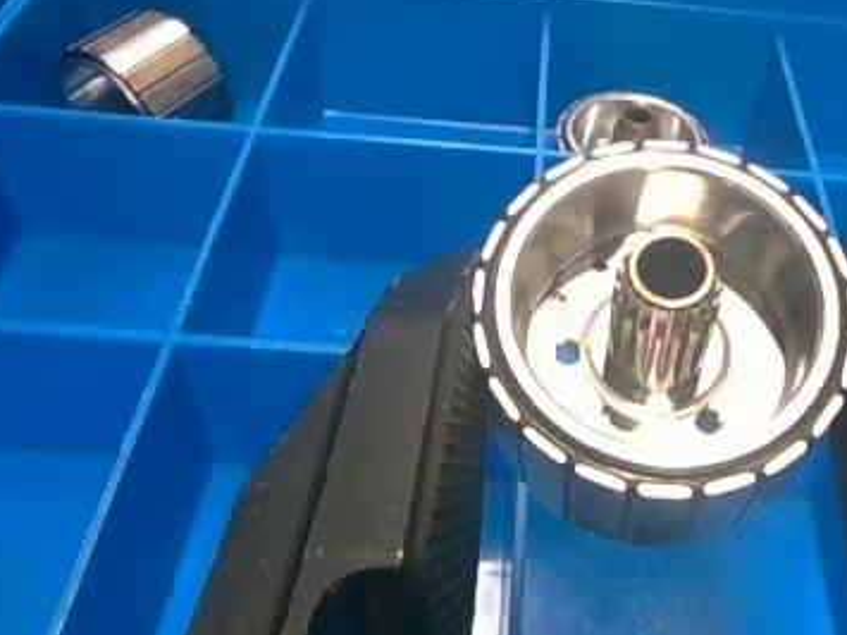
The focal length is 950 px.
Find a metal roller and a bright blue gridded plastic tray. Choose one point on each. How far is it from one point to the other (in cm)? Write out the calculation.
Metal roller: pixel (664, 301), depth ≈ 7.7 cm
Bright blue gridded plastic tray: pixel (44, 254), depth ≈ 18.7 cm
Offset across the image ≈ 11.1 cm
Depth offset = 18.7 - 7.7 = 11.0 cm
Straight-line distance = √(offset across the image² + depth offset²) = √(11.1² + 11.0²) = 15.6 cm
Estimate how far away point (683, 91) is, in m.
0.223
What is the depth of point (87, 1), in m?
0.203
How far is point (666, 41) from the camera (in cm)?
21.5
